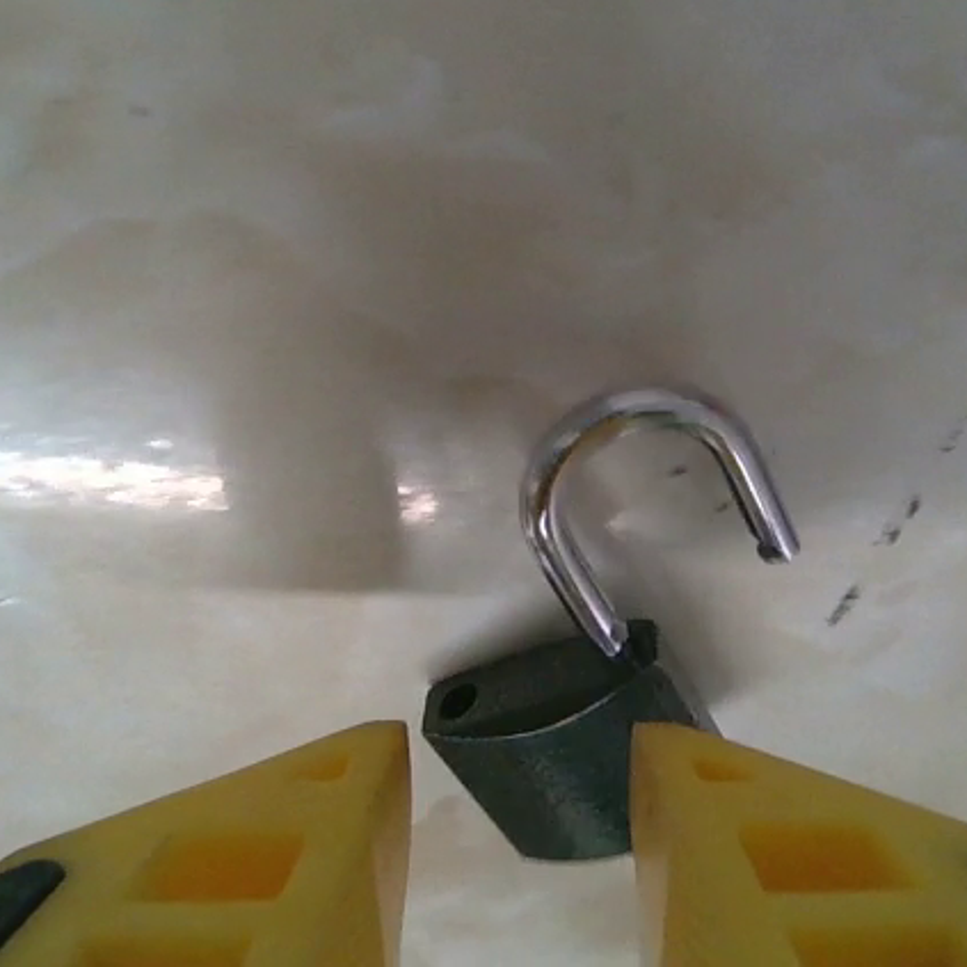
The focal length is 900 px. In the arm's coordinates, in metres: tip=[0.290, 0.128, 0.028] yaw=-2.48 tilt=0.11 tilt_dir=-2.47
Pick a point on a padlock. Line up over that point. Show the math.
Padlock: pixel (563, 764)
Going straight down, the gripper lands at: (509, 677)
Gap right in the image ≈ 0.006 m
Gap up in the image ≈ -0.009 m
Image right, in the arm's axes = (cos(yaw), sin(yaw)) = (cos(-2.48), sin(-2.48)) = (-0.789, -0.614)
Image up, in the arm's axes = (-sin(yaw), cos(yaw)) = (0.614, -0.789)
Move = gap right × image right + gap up × image up = 0.006 × (-0.789, -0.614) + (-0.009) × (0.614, -0.789) = (-0.010, 0.003) m
Goal = tip + move = (0.290, 0.128) + (-0.010, 0.003) = (0.280, 0.131) m
Distance to move = √((-0.010)² + 0.003²) = 0.010 m
Lined up already (within 0.02 m)? 0.010 < 0.02, so yes
